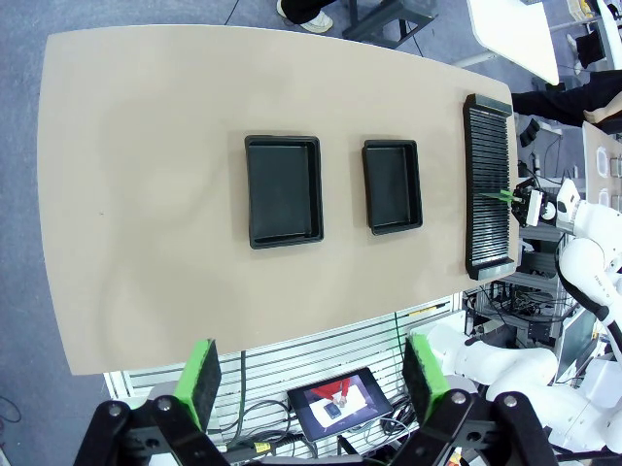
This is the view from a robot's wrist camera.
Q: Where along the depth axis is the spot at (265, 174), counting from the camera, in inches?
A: Roughly 23.9 in.
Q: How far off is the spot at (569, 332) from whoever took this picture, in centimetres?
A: Roughly 145.6 cm.
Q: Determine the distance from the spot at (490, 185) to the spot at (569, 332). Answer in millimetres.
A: Roughly 1251 mm.
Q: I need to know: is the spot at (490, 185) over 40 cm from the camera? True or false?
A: True.
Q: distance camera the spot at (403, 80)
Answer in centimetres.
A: Roughly 72.0 cm.
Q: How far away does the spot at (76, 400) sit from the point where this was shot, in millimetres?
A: Roughly 1209 mm.
